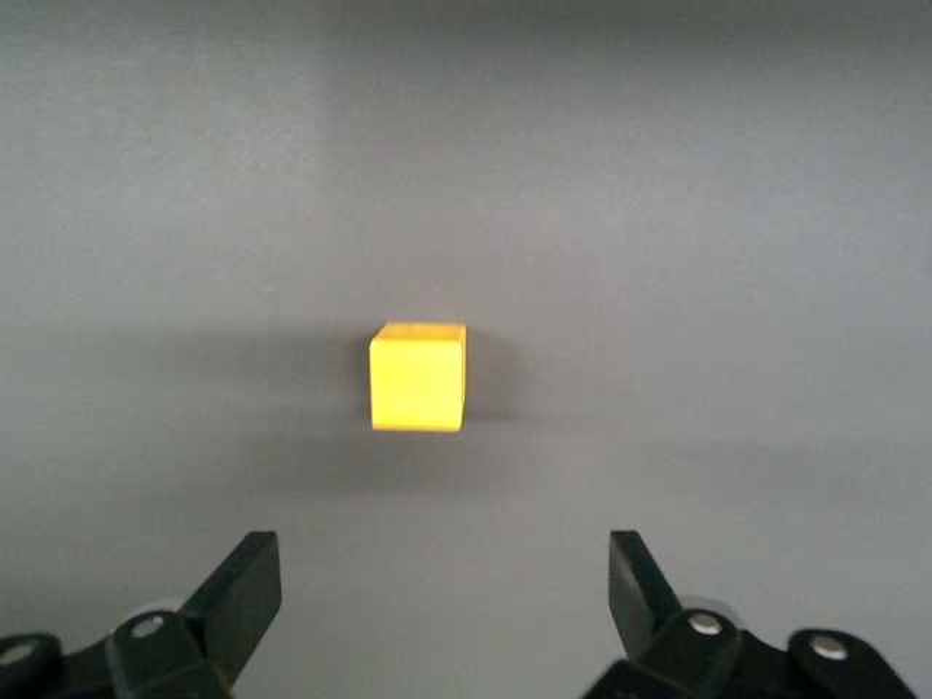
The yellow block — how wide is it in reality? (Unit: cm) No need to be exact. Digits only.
5
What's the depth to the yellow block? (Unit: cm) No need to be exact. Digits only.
29
